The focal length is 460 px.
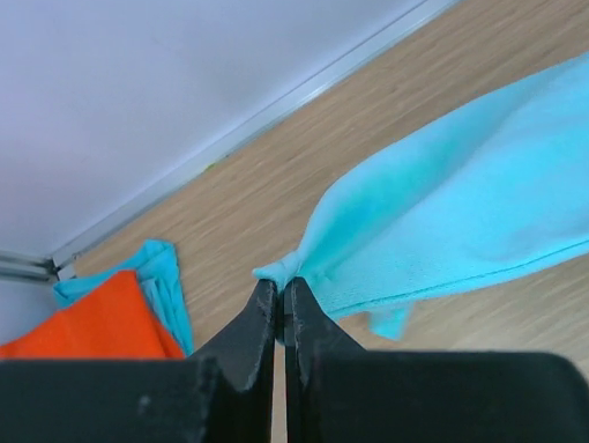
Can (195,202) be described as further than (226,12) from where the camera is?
Yes

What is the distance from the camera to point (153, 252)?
60.1cm

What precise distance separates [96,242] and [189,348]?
0.745 ft

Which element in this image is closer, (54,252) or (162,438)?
(162,438)

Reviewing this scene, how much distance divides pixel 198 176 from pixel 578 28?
0.495 m

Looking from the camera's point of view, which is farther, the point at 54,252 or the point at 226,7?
the point at 54,252

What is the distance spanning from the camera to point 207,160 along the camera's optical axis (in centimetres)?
63.3

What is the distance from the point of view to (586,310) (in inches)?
17.83

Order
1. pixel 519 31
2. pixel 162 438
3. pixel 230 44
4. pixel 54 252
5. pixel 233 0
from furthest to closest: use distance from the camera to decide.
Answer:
pixel 54 252 → pixel 519 31 → pixel 230 44 → pixel 233 0 → pixel 162 438

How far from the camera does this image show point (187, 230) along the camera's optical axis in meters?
0.607

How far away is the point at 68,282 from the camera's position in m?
0.647

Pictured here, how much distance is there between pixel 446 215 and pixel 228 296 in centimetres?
40.1

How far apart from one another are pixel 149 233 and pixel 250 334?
1.855ft

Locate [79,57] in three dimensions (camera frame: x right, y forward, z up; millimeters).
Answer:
(-200, 420, 152)

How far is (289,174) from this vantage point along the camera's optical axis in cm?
58.1

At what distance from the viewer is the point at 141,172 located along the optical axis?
2.035 ft

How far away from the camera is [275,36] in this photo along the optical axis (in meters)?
0.519

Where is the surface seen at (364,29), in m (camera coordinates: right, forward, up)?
(0.090, 0.583, 0.246)

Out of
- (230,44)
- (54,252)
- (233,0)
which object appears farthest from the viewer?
(54,252)

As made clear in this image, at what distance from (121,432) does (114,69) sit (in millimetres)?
481

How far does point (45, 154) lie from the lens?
19.83 inches

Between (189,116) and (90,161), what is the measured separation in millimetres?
132

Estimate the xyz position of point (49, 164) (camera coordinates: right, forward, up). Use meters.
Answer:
(-0.284, 0.521, 0.065)
